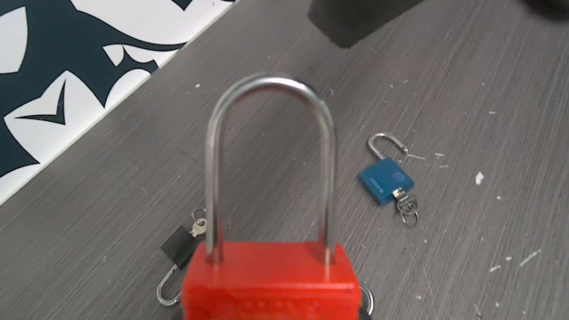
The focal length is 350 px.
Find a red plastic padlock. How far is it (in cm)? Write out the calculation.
Pixel: (271, 304)
Edges: (190, 266), (352, 266)
Apparent span = 352 - 190 = 162 px
Real span ≈ 3.8 cm
Depth = focal length · real span / apparent span = 350 · 3.8 / 162 = 8.2 cm
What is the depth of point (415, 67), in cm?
44.1
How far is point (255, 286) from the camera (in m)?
0.076
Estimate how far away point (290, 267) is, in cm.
8.2
